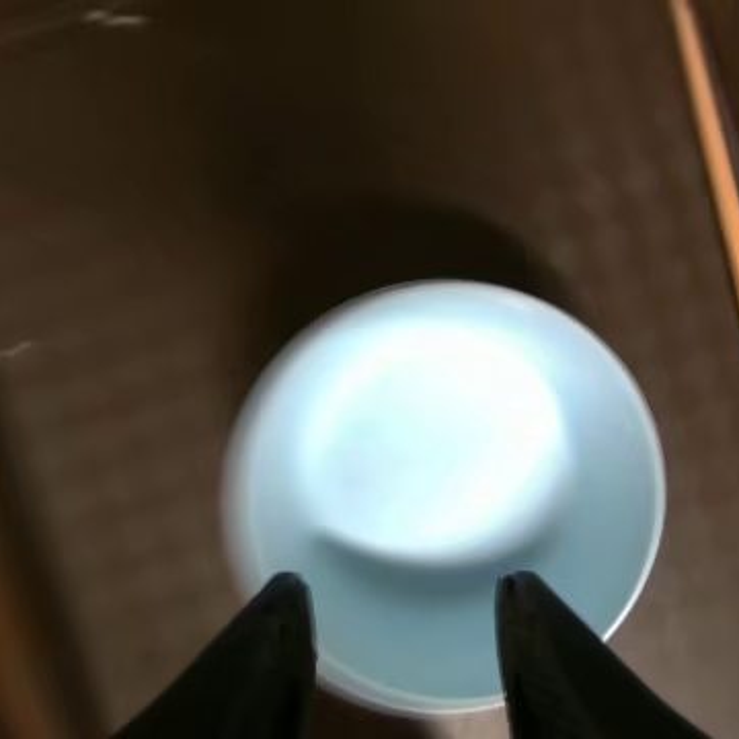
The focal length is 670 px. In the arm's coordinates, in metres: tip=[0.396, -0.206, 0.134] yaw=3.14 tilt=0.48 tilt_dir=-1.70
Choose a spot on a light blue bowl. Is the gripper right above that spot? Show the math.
Light blue bowl: at (442, 483)
Spot straight below the gripper: (369, 478)
Error right in the image ≈ 0.025 m
Error up in the image ≈ -0.002 m
Image right, in the arm's axes = (cos(yaw), sin(yaw)) = (cos(3.14), sin(3.14)) = (-1.000, 0.002)
Image up, in the arm's axes = (-sin(yaw), cos(yaw)) = (-0.002, -1.000)
Move = error right × image right + error up × image up = 0.025 × (-1.000, 0.002) + (-0.002) × (-0.002, -1.000) = (-0.025, 0.002) m
Target = tip + move = (0.396, -0.206) + (-0.025, 0.002) = (0.371, -0.204) m
Length of the move = √((-0.025)² + 0.002²) = 0.025 m
Lined up (within 0.02 m)? 0.025 ≥ 0.02, so no
